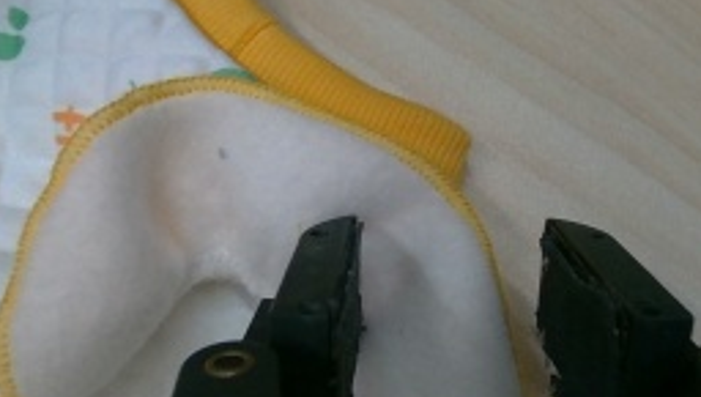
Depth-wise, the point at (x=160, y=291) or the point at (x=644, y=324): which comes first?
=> the point at (x=644, y=324)
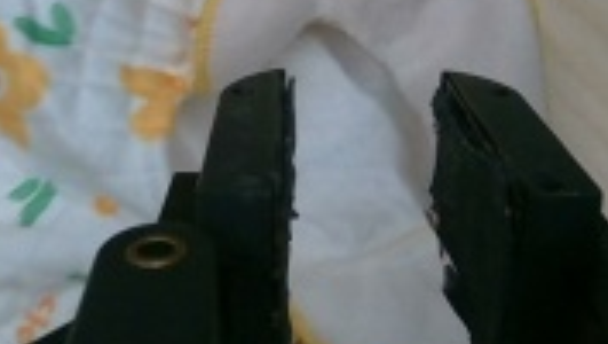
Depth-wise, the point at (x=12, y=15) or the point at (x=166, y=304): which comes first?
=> the point at (x=166, y=304)
